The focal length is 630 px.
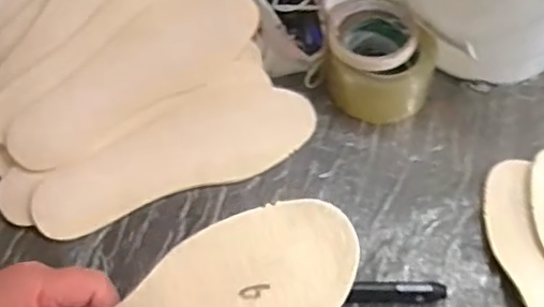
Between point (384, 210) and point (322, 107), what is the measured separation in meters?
0.135

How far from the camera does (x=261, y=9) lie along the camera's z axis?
657 mm

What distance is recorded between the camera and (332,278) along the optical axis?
38.7cm

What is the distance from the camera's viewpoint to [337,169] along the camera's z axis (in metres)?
0.622

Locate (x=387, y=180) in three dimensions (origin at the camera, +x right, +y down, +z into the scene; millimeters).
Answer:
(113, 26, 612)

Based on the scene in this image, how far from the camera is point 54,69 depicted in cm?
65.0

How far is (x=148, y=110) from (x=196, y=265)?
0.962ft

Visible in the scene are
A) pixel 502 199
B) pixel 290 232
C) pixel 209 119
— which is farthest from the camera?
pixel 209 119

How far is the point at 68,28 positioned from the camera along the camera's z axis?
66.0 cm

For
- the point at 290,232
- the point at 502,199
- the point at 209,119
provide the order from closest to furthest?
1. the point at 290,232
2. the point at 502,199
3. the point at 209,119

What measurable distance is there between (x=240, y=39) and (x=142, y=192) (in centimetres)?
18.6

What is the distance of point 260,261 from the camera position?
0.386 metres

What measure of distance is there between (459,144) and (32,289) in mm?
417

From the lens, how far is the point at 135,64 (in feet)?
2.153

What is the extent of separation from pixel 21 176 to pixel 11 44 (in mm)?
151

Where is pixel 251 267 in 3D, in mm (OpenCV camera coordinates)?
(-12, 67, 385)

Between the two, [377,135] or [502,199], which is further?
[377,135]

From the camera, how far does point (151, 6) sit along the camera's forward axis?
0.667m

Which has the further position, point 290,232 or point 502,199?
point 502,199

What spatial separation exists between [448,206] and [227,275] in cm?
28.6

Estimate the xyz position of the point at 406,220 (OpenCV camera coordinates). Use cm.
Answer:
(12.6, 6.2, 59.0)

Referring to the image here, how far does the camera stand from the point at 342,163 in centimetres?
62.4
